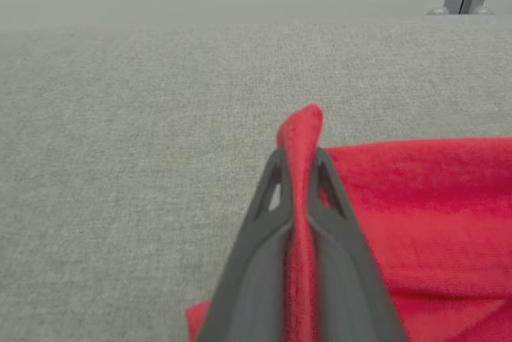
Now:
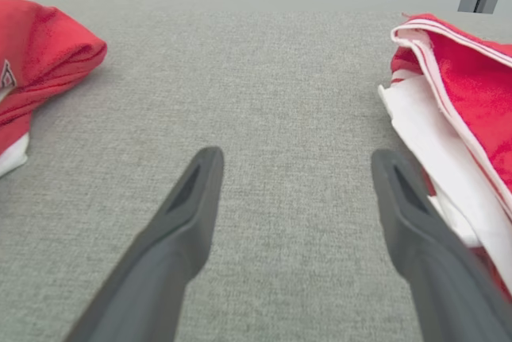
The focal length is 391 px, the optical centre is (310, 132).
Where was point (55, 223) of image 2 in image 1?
out of view
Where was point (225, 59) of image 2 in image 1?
[143, 148]
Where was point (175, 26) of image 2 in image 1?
[74, 86]
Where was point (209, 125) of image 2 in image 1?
[106, 319]
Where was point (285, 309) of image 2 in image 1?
out of view
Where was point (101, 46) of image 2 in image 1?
out of view
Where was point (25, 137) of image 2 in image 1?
out of view
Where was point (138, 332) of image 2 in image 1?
out of view
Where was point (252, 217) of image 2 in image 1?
out of view
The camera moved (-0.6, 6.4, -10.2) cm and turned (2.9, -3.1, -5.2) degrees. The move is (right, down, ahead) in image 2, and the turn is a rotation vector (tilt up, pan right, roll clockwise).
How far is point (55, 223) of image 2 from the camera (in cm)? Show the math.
Match in image 1: out of view, so can't triangulate
Depth ~ 17.2 cm
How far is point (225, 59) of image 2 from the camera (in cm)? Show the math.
Match in image 1: (143, 148)
Lens distortion: small
Without the rotation = (143, 148) rotated by (-2.9, 3.1, 5.2) degrees = (165, 153)
Parallax in y = 153 - 59 = 94 px
Pixels from centre = 153 - 132 = 21 px
Depth = (focal length * move down - pixels from centre * move ahead) / parallax = (391 * 6.4 - 21 * (-10.2)) / 94 = (2502.4 - (-214.2)) / 94 = 2716.6 / 94 = 28.9 cm
